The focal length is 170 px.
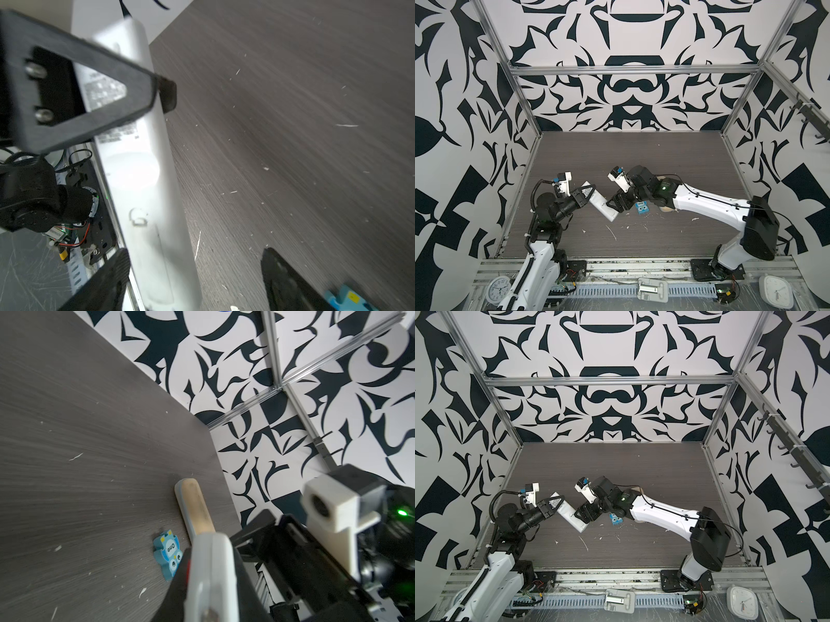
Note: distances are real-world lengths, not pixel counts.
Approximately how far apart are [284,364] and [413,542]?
803mm

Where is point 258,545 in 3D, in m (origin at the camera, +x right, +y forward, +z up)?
(0.061, 0.209, -0.087)

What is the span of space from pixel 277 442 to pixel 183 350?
0.57m

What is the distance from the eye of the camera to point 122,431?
360 millimetres

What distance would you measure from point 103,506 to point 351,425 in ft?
3.00

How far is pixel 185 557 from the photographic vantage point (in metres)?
0.09

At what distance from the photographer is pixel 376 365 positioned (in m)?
0.71

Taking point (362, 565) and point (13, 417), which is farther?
point (13, 417)

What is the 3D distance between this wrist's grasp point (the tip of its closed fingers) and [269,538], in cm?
14.1

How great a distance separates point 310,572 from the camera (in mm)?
167

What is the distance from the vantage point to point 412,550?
156 millimetres

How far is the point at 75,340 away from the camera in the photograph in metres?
0.34

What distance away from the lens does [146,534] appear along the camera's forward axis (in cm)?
31.6

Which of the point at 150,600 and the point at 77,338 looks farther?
the point at 77,338

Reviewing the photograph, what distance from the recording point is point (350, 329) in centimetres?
69.6

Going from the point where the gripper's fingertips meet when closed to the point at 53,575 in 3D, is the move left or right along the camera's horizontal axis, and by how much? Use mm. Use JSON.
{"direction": "left", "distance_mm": 163}

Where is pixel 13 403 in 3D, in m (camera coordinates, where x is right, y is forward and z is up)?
(-0.238, 0.214, 0.073)

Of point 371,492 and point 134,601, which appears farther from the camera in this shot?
point 134,601

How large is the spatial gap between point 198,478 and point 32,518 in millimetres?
435

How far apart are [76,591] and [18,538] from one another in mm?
81

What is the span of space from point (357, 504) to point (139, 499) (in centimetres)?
31.6

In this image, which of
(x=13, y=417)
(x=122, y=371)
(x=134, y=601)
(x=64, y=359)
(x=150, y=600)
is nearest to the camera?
(x=13, y=417)

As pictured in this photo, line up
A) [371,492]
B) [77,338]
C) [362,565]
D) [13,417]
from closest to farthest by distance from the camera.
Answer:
[371,492] < [362,565] < [13,417] < [77,338]

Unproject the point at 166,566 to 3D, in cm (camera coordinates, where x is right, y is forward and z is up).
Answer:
(-7.2, 31.4, -16.4)

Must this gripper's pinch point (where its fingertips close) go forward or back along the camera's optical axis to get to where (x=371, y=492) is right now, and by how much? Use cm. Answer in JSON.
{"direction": "forward", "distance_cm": 2.2}

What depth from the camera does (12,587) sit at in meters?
0.16

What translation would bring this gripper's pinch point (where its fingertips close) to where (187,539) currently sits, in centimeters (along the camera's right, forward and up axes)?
(-4.6, 31.8, -11.3)
